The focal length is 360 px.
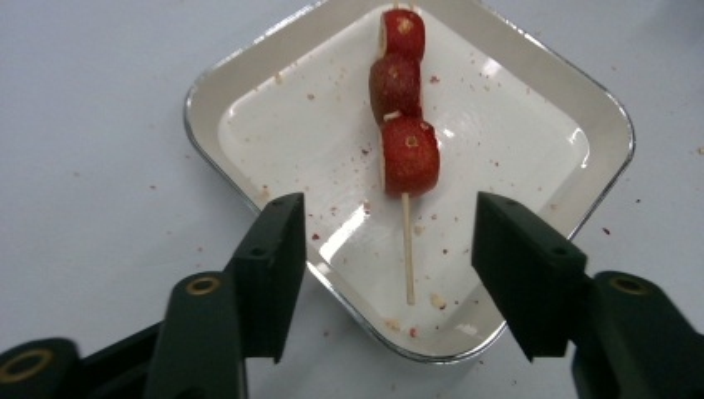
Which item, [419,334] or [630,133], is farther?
[630,133]

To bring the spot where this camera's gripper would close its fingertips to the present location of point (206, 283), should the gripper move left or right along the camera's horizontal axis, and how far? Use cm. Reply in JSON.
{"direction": "left", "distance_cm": 3.7}

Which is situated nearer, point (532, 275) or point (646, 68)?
point (532, 275)

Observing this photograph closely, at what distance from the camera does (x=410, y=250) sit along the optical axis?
0.138m

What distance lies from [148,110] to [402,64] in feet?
0.377

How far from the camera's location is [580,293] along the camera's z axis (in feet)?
0.220

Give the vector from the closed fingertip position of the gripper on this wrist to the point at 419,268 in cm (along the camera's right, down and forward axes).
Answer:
(1.6, 1.9, 2.6)

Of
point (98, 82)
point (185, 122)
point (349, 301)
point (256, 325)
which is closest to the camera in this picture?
point (256, 325)

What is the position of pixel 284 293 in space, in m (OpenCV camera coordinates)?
(-0.014, 0.020, 0.077)

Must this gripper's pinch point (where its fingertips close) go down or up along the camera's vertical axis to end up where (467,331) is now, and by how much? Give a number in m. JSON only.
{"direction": "down", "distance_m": 0.038}

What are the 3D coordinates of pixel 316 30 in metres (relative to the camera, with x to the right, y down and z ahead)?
(-0.018, -0.082, 0.175)

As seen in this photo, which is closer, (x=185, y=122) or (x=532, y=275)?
(x=532, y=275)

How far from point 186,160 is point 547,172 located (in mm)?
159

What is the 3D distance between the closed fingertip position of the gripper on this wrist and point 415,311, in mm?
41

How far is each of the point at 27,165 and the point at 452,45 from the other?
0.202m

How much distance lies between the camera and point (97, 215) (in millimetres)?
142

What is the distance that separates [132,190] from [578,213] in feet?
0.589

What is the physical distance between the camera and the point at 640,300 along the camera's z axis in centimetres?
6.1

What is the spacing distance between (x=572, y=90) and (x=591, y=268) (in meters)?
0.083

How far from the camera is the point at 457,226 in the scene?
147 mm

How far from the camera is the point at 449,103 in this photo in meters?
0.172

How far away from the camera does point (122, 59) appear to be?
6.79 inches

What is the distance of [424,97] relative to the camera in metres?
0.172

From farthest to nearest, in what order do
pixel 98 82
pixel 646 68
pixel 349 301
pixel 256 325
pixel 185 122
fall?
pixel 646 68, pixel 98 82, pixel 185 122, pixel 349 301, pixel 256 325

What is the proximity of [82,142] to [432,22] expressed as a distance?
0.179 meters

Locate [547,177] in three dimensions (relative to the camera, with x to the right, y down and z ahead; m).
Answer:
(0.087, -0.010, 0.160)

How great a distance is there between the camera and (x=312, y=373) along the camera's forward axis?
0.125 meters
